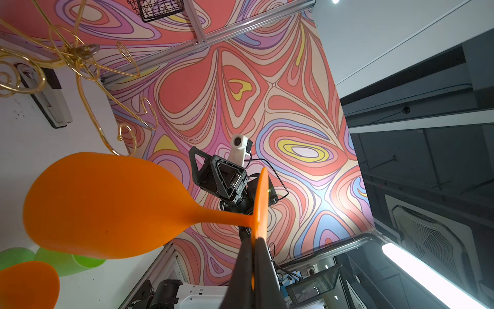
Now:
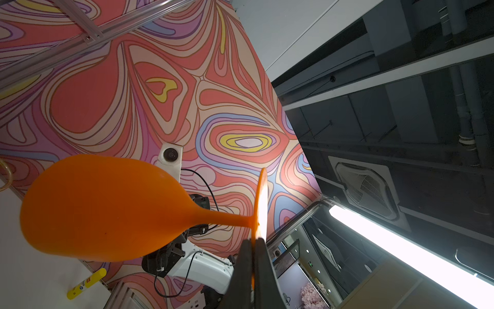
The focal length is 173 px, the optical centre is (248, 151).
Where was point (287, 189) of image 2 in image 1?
[335, 209]
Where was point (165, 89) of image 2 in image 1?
[241, 90]
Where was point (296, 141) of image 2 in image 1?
[355, 162]
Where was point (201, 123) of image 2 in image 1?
[264, 124]
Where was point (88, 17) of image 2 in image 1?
[202, 27]
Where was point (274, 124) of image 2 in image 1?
[334, 140]
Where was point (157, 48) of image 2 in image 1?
[242, 55]
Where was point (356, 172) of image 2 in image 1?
[421, 223]
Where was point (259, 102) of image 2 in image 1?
[324, 115]
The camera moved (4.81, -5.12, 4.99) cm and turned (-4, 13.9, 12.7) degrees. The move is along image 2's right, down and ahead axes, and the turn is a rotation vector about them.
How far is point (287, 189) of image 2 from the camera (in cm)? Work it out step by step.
Match in image 1: (335, 209)
Lens distortion: small
With the camera's turn undone = (335, 209) rotated by (4, -13.9, -12.7) degrees = (295, 177)
Parallax in y = 177 - 189 = -12 px
Pixels from centre = 177 - 151 = 26 px
Depth = (focal length * move down - pixels from centre * move ahead) / parallax = (173 * (-5.12) - 26 * 4.99) / (-12) = (-885.76 - 129.74) / (-12) = -1015.5 / (-12) = 84.6 cm
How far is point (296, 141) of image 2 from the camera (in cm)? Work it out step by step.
Match in image 1: (355, 162)
Lens distortion: small
With the camera's turn undone = (355, 162) rotated by (4, -13.9, -12.7) degrees = (303, 132)
Parallax in y = 132 - 141 = -9 px, too small to triangulate
Estimated depth ~ 82.2 cm
